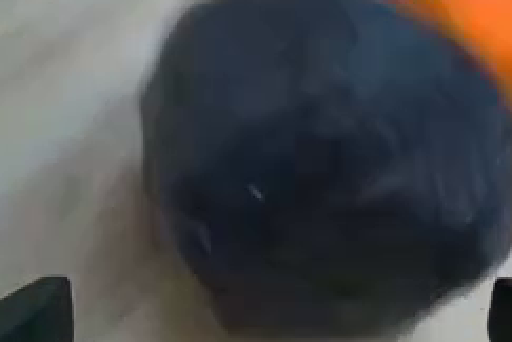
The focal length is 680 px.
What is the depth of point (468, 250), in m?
0.10
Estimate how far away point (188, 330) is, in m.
0.13
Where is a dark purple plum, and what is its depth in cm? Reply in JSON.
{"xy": [331, 148], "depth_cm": 9.0}
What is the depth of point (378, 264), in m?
0.10
